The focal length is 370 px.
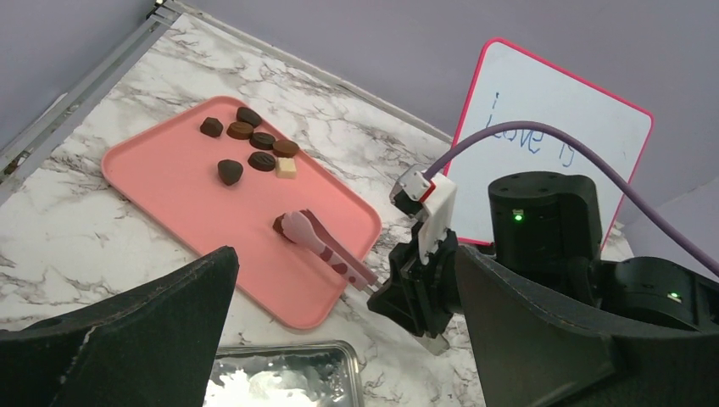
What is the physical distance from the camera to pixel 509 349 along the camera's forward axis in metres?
0.097

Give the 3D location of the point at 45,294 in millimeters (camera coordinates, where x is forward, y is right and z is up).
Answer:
(319, -280, -76)

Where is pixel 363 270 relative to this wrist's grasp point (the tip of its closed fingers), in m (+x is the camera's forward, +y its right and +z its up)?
(0.274, 0.008, -0.054)

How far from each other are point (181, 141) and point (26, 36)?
0.572 feet

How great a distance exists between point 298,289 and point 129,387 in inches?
14.11

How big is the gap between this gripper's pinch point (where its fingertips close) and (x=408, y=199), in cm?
16.3

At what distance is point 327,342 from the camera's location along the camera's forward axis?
41.0cm

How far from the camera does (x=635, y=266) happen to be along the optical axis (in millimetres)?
262

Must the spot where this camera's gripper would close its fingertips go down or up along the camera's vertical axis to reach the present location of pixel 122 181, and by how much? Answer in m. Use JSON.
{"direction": "up", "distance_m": 0.049}

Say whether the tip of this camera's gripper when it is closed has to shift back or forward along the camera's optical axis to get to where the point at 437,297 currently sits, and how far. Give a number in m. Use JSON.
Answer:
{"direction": "forward", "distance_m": 0.178}

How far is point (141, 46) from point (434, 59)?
1.579ft

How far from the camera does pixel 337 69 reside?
711 mm

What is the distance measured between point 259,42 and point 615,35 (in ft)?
2.020

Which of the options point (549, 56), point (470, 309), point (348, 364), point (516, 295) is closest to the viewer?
point (516, 295)

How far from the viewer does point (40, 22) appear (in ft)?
1.286

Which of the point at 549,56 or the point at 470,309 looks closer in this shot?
the point at 470,309

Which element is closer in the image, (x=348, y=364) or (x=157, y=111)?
(x=348, y=364)

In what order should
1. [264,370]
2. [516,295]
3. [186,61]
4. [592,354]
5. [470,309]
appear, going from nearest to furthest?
1. [592,354]
2. [516,295]
3. [470,309]
4. [264,370]
5. [186,61]

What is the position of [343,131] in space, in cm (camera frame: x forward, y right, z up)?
(63.3, -3.3, 13.2)

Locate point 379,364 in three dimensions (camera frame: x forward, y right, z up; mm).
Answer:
(431, 19, -184)

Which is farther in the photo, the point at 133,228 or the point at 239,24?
the point at 239,24

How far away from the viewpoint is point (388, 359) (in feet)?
1.440

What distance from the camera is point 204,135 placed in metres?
0.487

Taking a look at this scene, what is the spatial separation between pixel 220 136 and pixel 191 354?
0.438 meters

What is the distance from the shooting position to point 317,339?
0.412 metres

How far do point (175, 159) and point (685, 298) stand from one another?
1.639ft

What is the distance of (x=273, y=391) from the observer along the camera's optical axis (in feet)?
1.181
